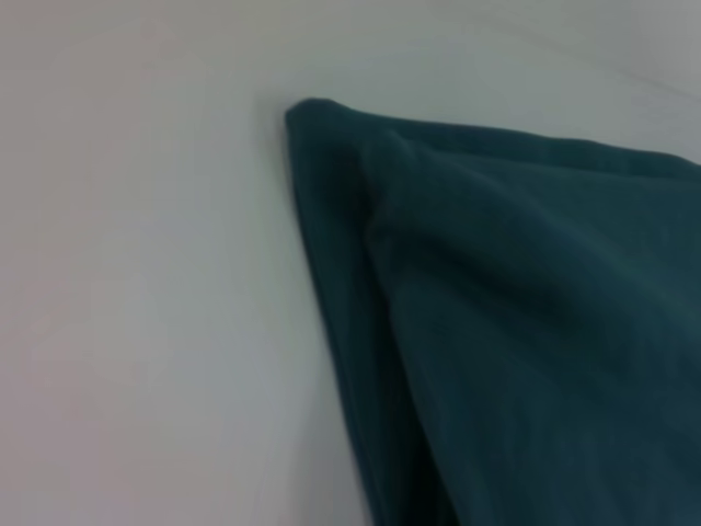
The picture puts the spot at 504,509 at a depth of 22.8 cm.
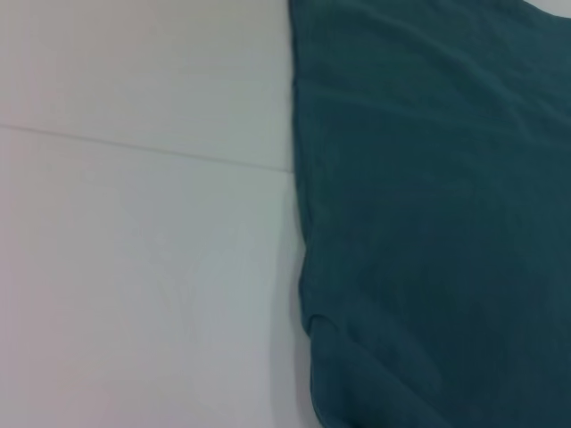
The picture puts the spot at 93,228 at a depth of 24.0 cm.
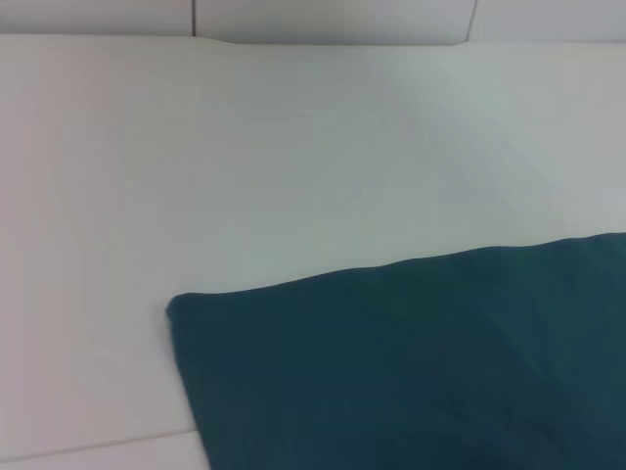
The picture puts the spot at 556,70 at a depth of 78.8 cm.
